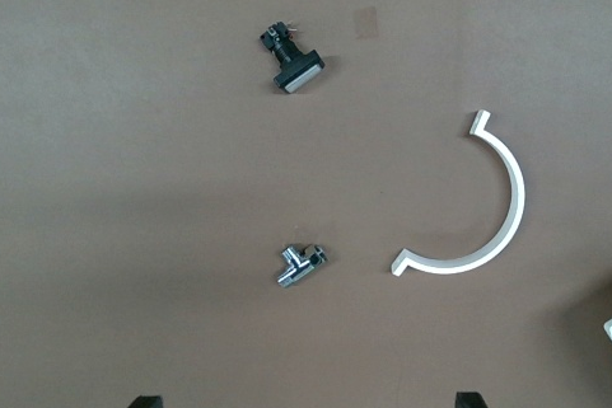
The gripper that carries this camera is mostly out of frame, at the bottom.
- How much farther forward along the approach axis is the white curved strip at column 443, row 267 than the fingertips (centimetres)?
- 37.1cm
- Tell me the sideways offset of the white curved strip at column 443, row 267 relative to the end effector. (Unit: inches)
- right by 4.6in
